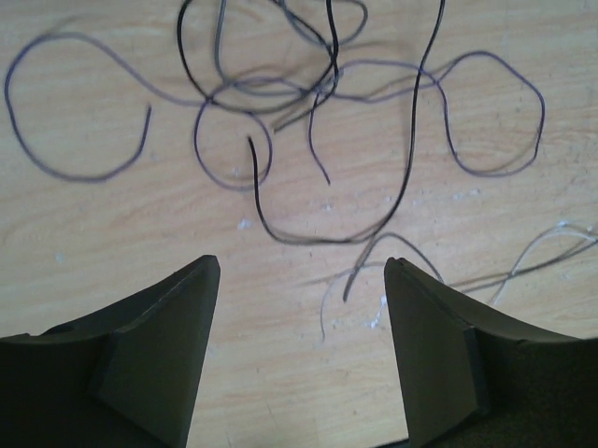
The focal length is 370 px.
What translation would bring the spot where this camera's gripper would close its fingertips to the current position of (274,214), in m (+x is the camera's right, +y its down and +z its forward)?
(-0.014, -0.026, 0.144)

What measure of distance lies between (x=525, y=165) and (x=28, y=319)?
0.433 metres

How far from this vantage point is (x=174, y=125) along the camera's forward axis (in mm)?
255

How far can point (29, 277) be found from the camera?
0.921 feet

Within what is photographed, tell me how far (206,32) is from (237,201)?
11.8 centimetres

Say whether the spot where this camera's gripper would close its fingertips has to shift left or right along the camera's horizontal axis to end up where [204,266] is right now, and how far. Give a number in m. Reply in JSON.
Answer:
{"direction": "left", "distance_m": 0.027}

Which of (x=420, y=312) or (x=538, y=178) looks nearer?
(x=420, y=312)

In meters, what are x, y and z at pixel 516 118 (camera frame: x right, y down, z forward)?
(0.177, -0.087, 0.295)

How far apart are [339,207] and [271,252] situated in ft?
0.222

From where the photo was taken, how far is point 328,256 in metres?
0.317

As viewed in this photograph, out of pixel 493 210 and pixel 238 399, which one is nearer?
pixel 493 210

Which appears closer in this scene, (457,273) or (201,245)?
(201,245)

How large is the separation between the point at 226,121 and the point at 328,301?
7.09 inches

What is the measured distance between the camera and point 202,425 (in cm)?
37.2

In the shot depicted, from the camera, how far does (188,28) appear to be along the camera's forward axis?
0.765ft

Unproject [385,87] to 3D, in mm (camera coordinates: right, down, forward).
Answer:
(63, -101, 268)

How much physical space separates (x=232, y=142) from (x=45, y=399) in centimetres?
22.8

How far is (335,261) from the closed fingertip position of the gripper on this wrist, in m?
0.176

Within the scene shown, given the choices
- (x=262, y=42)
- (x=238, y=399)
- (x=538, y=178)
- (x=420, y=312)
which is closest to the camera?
(x=420, y=312)

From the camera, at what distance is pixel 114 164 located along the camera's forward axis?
258 millimetres

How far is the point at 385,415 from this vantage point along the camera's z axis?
1.353ft

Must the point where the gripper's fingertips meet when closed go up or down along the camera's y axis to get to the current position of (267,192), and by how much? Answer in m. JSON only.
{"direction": "up", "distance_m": 0.043}

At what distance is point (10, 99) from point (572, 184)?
1.467ft

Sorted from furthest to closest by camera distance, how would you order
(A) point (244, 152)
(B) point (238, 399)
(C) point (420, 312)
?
(B) point (238, 399) > (A) point (244, 152) > (C) point (420, 312)

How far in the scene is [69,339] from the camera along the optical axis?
63 millimetres

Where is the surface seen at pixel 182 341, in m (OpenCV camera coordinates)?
(-0.034, 0.034, 0.107)

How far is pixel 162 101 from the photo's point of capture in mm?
248
